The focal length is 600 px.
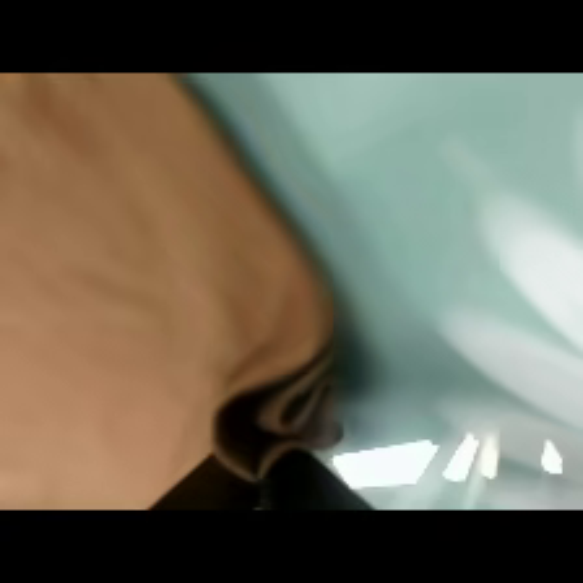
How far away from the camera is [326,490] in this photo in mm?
141

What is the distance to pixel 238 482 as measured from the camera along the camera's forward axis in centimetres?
14.6

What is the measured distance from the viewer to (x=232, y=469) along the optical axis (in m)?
0.15
